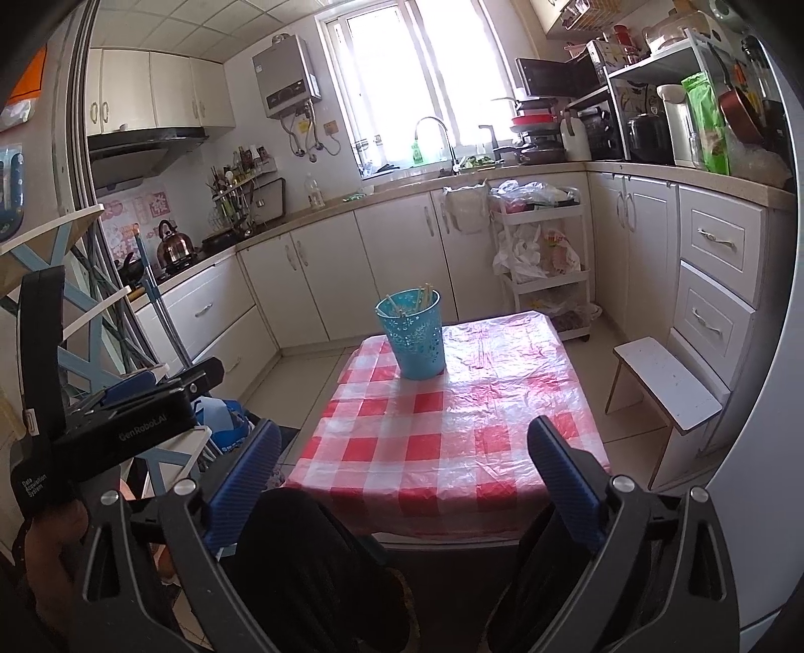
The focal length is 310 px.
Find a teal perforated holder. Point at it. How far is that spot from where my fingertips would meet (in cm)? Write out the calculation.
Where the fingertips would meet: pixel (406, 421), depth ≈ 12.9 cm
Teal perforated holder: pixel (413, 334), depth ≈ 58.7 cm
Forward = object depth − fingertip depth = 58.7 − 12.9 = 45.8 cm
Right of the fingertips ≈ 1.7 cm
Down from the fingertips ≈ -3.9 cm
Straight-line distance = √(forward² + right² + down²) = √(45.8² + 1.7² + (-3.9)²) = 46.0 cm
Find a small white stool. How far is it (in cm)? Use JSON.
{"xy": [664, 382], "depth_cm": 59.5}
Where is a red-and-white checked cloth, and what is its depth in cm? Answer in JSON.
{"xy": [453, 427], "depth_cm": 50.3}
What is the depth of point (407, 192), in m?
1.294
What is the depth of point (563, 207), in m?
0.981
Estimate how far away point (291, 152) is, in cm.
171.1
